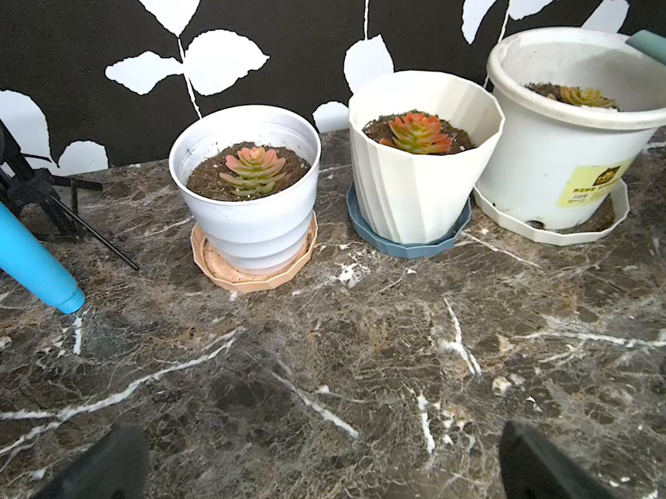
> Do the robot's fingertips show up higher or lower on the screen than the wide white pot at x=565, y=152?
Lower
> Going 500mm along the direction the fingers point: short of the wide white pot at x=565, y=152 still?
No
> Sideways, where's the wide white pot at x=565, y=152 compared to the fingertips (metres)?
0.22m to the right
